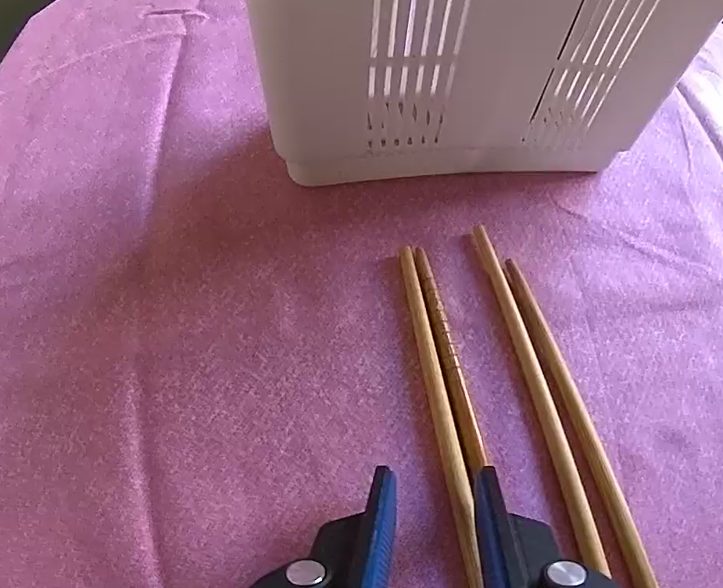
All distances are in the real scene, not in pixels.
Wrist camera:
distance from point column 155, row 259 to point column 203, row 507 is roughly 87mm
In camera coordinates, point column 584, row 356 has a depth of 145mm.
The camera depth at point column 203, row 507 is 126mm.
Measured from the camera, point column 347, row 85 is 127mm away.
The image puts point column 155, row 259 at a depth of 162mm.
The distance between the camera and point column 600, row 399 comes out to 138mm.
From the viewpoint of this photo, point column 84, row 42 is 233mm away.
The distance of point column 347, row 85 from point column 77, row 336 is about 121mm.
